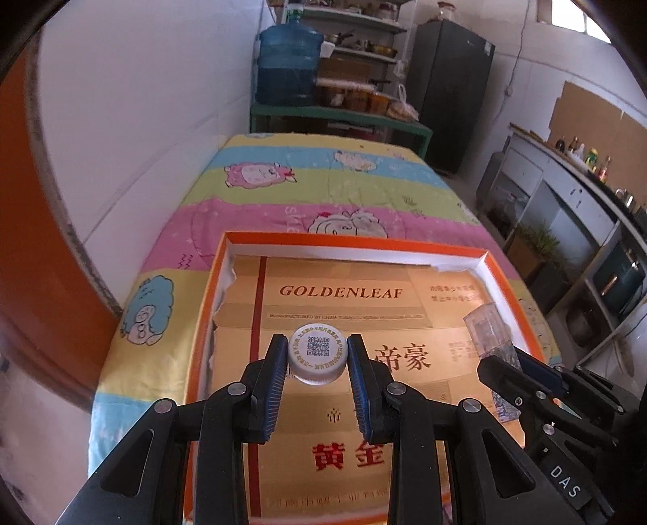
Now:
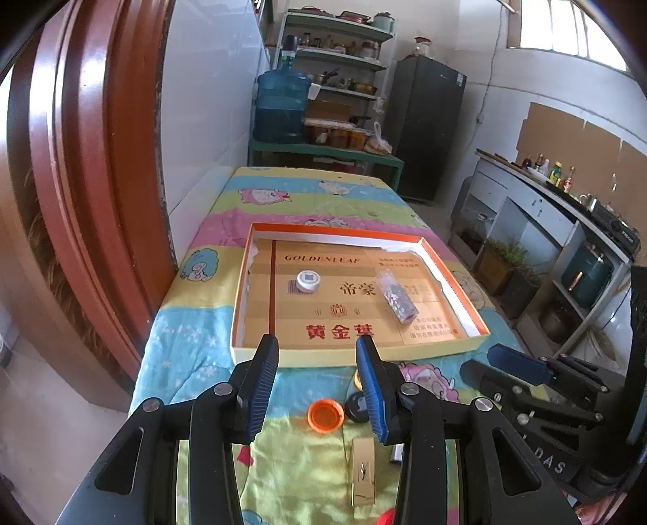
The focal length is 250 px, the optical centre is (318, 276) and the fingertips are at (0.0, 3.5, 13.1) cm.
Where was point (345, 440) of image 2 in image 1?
out of view
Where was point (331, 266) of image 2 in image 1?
[358, 308]
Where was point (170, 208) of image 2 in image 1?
[85, 229]
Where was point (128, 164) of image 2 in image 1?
out of view
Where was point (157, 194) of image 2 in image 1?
[54, 218]
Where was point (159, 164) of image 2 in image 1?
[49, 169]
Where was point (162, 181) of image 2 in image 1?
[59, 194]
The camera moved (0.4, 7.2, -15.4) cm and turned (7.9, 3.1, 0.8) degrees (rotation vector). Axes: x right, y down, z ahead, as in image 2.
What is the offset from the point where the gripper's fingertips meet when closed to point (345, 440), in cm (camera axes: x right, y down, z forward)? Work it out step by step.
Match in image 1: out of view, so can't triangulate
Depth by eye ≈ 17.9 cm
Right of the camera ≈ 2.3 cm
Down from the camera ≈ 14.0 cm
Offset = (right, down, depth) - fingertips = (2.3, 14.0, 17.9) - (0.0, 3.5, 13.1) = (2.3, 10.5, 4.8) cm
If I closed now, would that point be between the fingertips? no
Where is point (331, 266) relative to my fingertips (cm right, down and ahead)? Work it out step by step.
Match in image 1: (358, 308)
Lens distortion: small
With the camera's turn undone = (358, 308) rotated by (-7.9, -3.1, -0.8) degrees = (346, 343)
Disparity in y = 343 - 266 = 77 px
Pixels from centre = 343 - 276 = 67 px
Depth = (focal length × move down - pixels from centre × move ahead) / disparity = (250 × 7.2 - 67 × (-15.4)) / 77 = (1800 - (-1031.8)) / 77 = 2831.8 / 77 = 36.8 cm
Right of the camera = (x - centre x) × depth / focal length = (331 - 318) × 36.8 / 250 = 1.9 cm
Down from the camera = (y - centre y) × depth / focal length = (266 - 276) × 36.8 / 250 = -1.5 cm
Offset = (right, down, depth) - fingertips = (1.9, -1.5, 36.8) - (0.0, 3.5, 13.1) = (1.9, -5.0, 23.7) cm
If I closed now, would that point be between the fingertips? no
